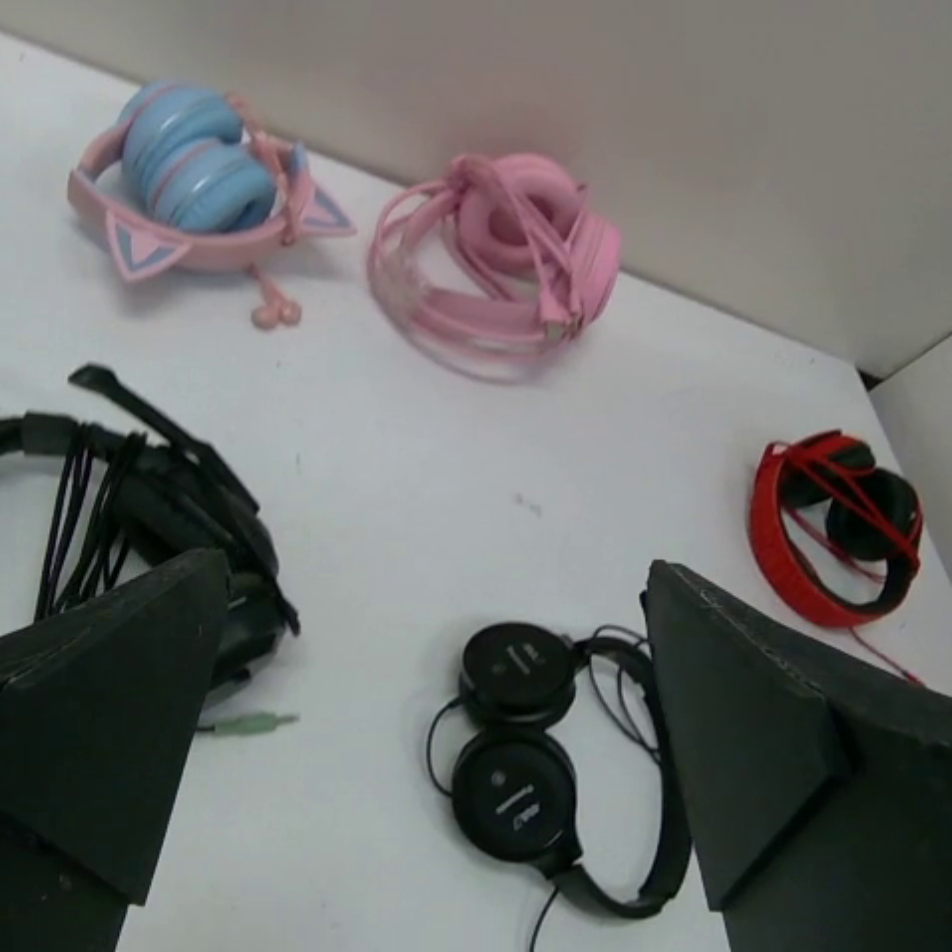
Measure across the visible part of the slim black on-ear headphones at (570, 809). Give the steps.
Real size ≈ 14.1 cm
Endpoints: (568, 899), (574, 644)
Size in the image = √((574 − 568)² + (899 − 644)²) = 255 px
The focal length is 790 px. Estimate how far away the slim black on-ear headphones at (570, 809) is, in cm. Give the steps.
Distance = focal length × real size / size in the image = 790 × 14.1 / 255 = 43.7 cm
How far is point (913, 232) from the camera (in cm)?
79.1
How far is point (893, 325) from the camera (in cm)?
92.3
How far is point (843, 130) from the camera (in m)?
0.681
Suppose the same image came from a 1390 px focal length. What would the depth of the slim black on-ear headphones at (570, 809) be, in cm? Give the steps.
Distance = focal length × real size / size in the image = 1390 × 14.1 / 255 = 76.9 cm
